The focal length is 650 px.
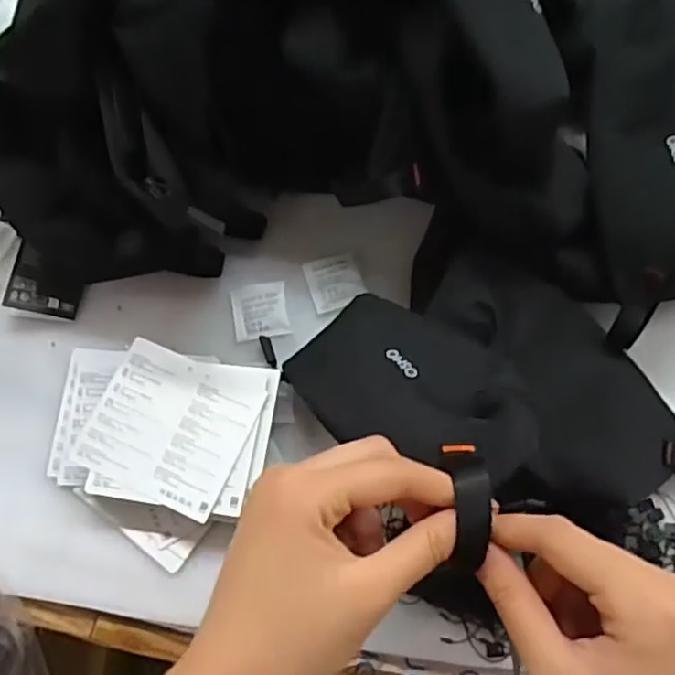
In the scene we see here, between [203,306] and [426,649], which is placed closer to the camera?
[426,649]

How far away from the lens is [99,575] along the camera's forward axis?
0.419m

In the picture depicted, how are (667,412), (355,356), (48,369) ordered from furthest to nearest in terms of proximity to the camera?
1. (48,369)
2. (667,412)
3. (355,356)

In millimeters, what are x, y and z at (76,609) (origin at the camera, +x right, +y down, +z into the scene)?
(-168, 175, 421)

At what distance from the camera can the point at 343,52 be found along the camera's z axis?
0.389 meters

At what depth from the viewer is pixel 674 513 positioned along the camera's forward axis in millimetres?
414

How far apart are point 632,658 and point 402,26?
34.4 cm

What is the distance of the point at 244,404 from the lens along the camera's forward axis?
0.425 m

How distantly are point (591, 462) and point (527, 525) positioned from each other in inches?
6.23

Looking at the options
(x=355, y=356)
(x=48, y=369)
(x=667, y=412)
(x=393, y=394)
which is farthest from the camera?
(x=48, y=369)

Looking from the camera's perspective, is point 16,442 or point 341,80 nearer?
point 341,80

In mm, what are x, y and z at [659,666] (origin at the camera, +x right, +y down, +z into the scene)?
(108, 110, 218)

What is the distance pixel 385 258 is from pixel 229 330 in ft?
0.428

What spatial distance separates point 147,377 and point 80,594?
0.142 meters

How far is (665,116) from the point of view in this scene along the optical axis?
42.7cm

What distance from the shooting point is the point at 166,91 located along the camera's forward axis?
366mm

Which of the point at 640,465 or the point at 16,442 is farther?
the point at 16,442

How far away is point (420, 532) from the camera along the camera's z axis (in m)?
0.251

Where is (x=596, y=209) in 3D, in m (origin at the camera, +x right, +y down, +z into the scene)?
(0.167, -0.082, 0.421)

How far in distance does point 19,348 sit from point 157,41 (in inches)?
9.86

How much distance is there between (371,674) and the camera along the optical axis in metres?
0.395

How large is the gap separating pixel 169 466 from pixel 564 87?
32.0 centimetres

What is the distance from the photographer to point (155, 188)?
0.362 m
